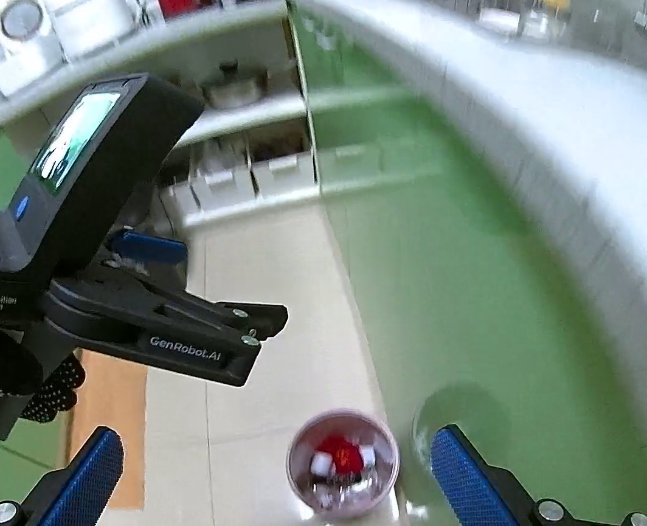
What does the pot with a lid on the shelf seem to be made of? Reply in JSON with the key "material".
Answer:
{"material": "metal"}
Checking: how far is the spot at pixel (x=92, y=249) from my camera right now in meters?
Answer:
0.114 m
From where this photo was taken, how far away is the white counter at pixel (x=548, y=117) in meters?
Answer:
0.146 m
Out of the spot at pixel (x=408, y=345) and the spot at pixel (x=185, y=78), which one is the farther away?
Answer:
The spot at pixel (x=185, y=78)
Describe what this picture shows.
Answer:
A black hand-held gripper with blue pads and a second similar device are seen in a kitchen-like space with a green panel, white shelves and a round container holding red and white items.
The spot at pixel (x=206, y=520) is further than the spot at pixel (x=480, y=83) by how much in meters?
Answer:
0.525 m
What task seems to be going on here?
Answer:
Handling items with hand-held grippers
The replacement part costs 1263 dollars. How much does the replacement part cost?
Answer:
The replacement part costs 1263 dollars.
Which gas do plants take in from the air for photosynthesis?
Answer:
Plants take in carbon dioxide for photosynthesis.
